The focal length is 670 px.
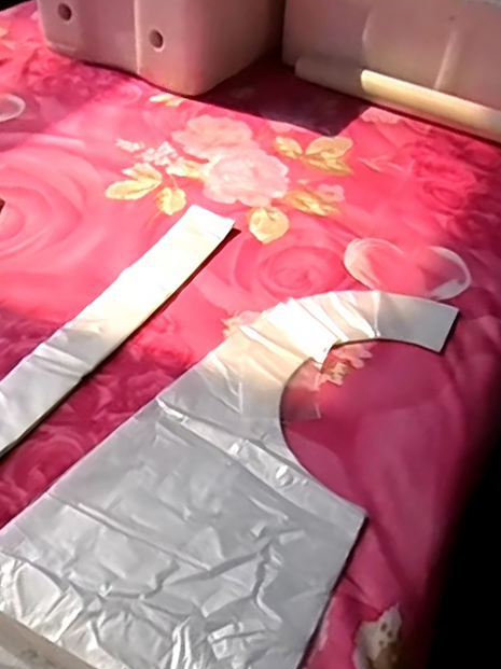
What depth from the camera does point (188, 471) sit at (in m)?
0.489

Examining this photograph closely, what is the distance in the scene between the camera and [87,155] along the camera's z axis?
78.9 centimetres

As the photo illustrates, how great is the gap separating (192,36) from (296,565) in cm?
67.9

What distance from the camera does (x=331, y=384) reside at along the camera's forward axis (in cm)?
56.2

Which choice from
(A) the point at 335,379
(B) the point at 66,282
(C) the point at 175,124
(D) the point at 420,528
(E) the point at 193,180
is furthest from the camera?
(C) the point at 175,124

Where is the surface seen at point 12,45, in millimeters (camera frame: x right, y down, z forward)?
(-350, -425, 989)

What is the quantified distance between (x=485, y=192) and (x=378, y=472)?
423mm

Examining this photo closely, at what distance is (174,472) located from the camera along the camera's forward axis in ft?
1.600

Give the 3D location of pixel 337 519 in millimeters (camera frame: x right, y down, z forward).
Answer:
(61, 129, 464)

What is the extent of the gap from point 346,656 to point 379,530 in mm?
91

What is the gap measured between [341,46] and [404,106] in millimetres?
129

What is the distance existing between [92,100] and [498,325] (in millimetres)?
603

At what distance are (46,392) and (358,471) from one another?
0.250 metres

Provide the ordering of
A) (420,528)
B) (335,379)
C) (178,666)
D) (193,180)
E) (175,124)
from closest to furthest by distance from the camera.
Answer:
(178,666), (420,528), (335,379), (193,180), (175,124)

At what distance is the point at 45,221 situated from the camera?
698mm

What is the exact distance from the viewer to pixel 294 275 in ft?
2.174

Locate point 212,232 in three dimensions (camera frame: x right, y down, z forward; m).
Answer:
(-0.039, -0.106, 0.690)

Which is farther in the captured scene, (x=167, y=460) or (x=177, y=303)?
(x=177, y=303)

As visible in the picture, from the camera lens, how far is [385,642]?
0.414m

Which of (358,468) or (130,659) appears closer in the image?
(130,659)

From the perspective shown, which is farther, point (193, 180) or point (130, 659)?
point (193, 180)

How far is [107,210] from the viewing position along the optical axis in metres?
0.720

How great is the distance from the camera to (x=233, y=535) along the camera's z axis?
0.454 metres
